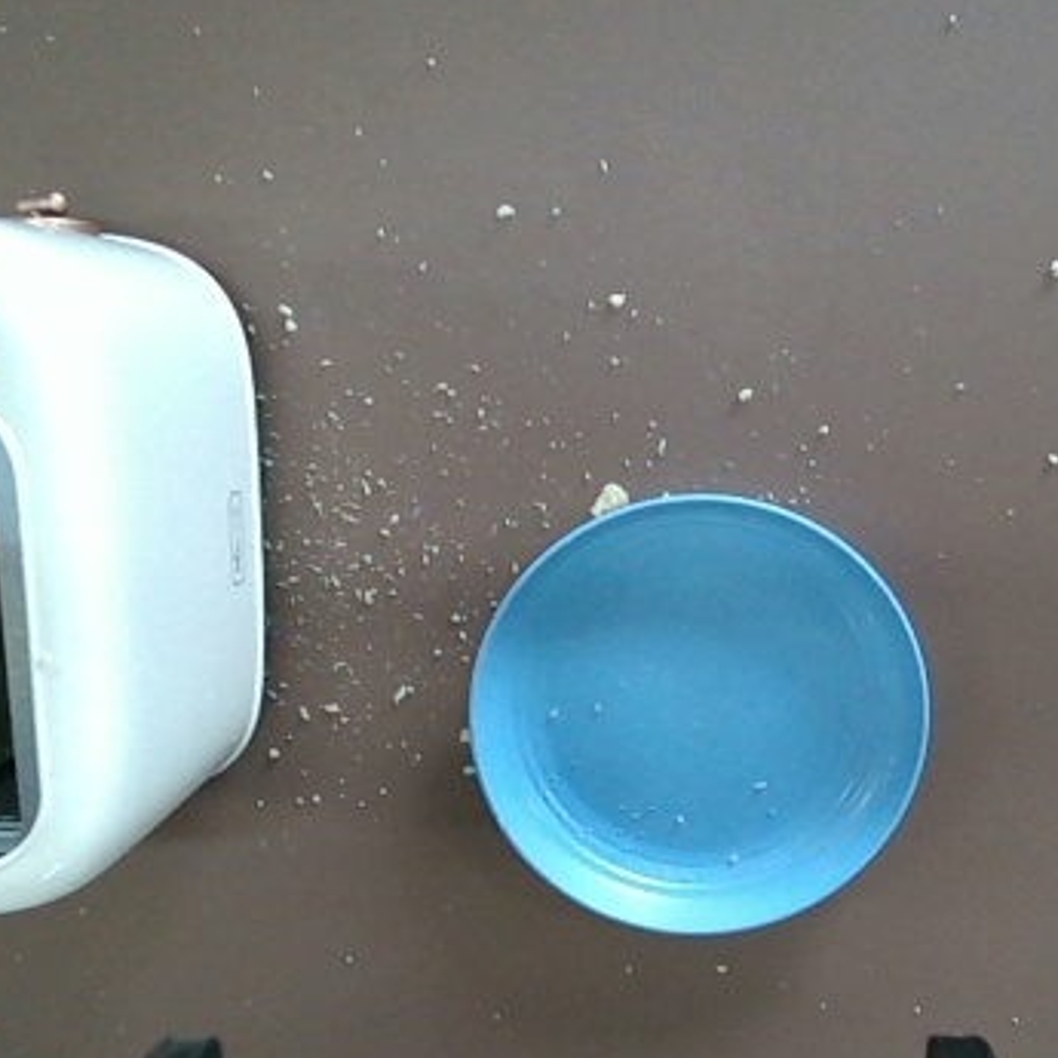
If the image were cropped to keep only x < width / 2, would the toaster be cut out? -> no
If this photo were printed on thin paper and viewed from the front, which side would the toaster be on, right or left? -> left
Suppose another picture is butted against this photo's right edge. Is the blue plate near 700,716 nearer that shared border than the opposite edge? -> yes
